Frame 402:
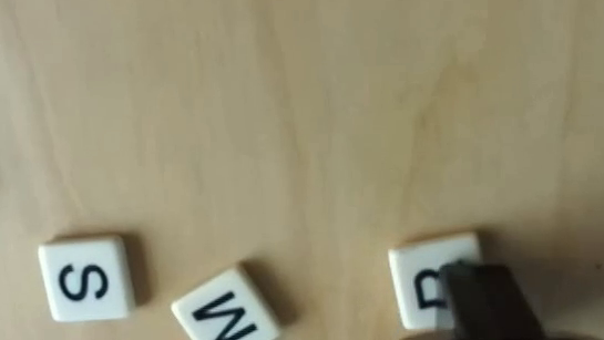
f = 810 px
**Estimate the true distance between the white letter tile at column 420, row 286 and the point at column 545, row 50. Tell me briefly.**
roughly 5.4 cm

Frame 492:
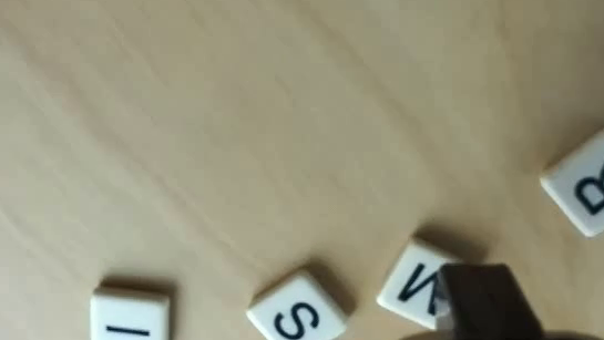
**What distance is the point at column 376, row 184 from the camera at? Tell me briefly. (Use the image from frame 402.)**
About 16.8 cm from the camera.

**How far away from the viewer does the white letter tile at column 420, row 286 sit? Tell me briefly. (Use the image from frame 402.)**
About 17.0 cm.

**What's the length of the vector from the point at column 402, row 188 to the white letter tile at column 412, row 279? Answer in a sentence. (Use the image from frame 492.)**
The distance is about 2.2 cm.

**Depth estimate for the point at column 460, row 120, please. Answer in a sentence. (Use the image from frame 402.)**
I'd estimate 16.3 cm.

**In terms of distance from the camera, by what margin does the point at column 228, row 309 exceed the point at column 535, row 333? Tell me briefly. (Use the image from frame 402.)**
Looks like 4.1 cm.

